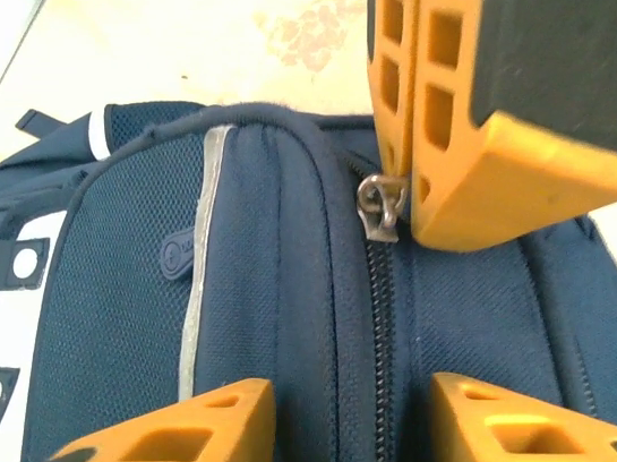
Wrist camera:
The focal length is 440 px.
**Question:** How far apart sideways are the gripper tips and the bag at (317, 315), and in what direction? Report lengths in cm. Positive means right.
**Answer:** -0.6

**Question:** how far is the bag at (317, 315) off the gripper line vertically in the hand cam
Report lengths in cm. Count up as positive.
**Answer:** +1.7

